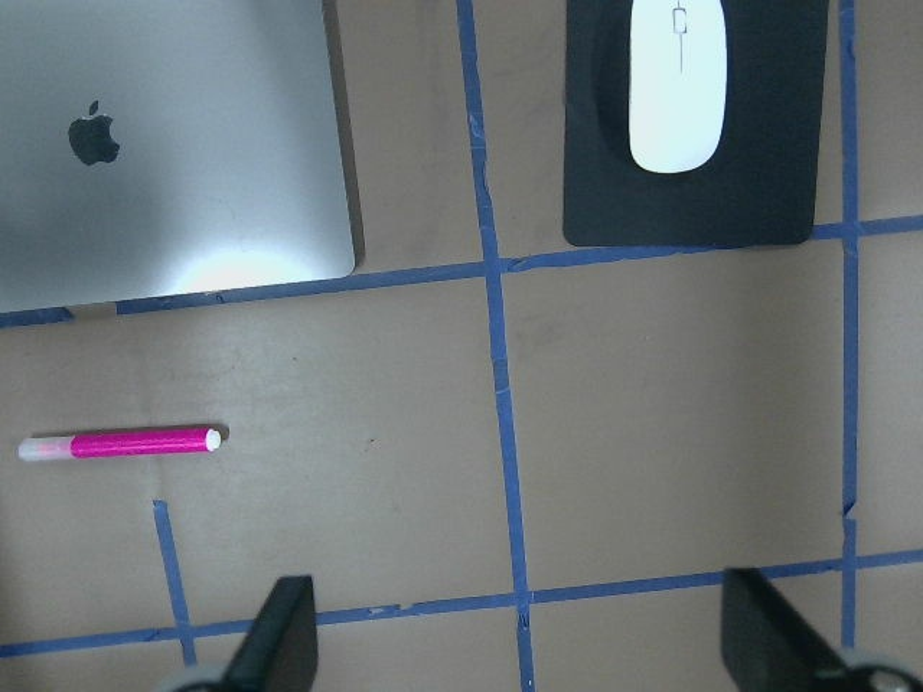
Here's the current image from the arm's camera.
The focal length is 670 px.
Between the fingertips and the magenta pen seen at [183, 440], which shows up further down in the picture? the fingertips
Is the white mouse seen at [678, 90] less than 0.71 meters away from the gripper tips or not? yes
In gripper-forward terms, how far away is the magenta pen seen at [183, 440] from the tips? 0.285 meters
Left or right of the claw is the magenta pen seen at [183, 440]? left
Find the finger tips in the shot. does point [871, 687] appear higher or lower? lower
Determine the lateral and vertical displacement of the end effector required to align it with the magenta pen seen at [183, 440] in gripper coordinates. 0.201 meters left, then 0.031 meters down
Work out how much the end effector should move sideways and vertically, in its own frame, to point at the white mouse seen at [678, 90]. 0.118 meters right, then 0.192 meters up
